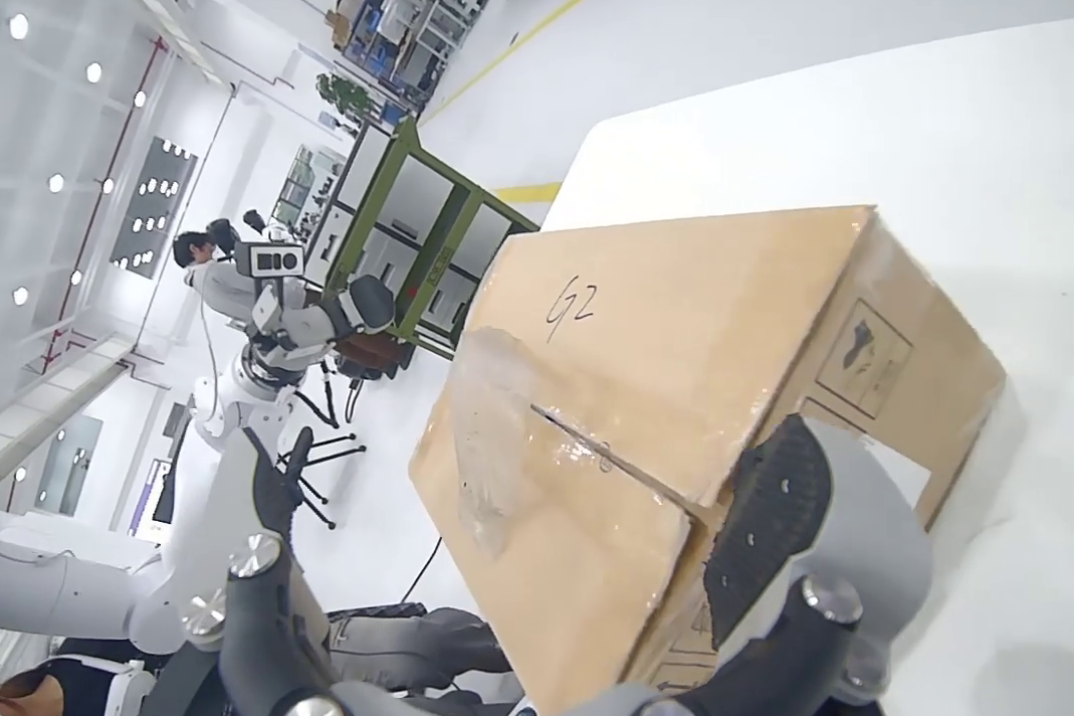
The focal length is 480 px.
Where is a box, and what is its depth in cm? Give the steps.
Pixel: (617, 370)
Edges: (456, 564), (906, 252)
Size in the image = √((906 − 456)² + (564 − 252)²) = 548 px
True size ≈ 28.4 cm
Depth = focal length × true size ÷ size in the image = 480 × 28.4 ÷ 548 = 24.9 cm
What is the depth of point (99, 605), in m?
0.450
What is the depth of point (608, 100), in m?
1.979
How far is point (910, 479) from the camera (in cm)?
21.1
